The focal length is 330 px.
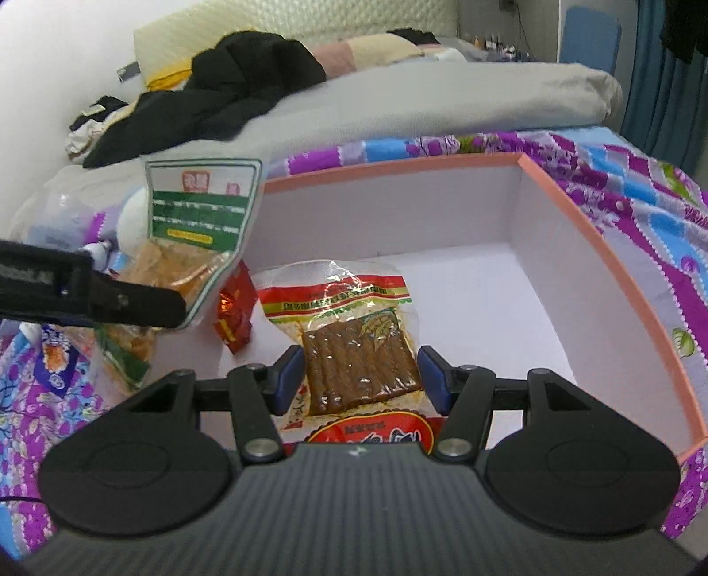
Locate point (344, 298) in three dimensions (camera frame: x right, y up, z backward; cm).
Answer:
(-0.8, -1.2, -16.4)

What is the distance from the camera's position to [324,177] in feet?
1.015

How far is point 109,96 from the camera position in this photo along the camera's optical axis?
4.581 ft

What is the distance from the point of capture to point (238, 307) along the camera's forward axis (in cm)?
30.7

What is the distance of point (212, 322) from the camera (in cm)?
30.0

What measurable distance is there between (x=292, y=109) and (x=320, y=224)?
46.4 cm

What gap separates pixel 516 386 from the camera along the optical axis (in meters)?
0.084

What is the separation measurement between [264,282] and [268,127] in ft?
1.251

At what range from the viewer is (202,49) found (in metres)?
1.332

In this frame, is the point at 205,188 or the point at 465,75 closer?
the point at 205,188

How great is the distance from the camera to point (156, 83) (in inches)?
50.63

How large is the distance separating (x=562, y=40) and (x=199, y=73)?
1.697 metres

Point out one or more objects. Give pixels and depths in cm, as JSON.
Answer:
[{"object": "pink box", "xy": [575, 213], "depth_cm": 22.4}, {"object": "brown-strip packet", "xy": [359, 355], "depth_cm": 14.0}]

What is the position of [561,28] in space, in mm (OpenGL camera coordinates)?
(1049, 1271, -1099)

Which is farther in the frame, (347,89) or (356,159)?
(347,89)

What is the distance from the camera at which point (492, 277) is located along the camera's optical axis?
33.7 centimetres

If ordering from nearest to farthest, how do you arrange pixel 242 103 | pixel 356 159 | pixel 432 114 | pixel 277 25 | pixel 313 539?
1. pixel 313 539
2. pixel 356 159
3. pixel 432 114
4. pixel 242 103
5. pixel 277 25

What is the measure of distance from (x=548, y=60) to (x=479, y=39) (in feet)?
1.424
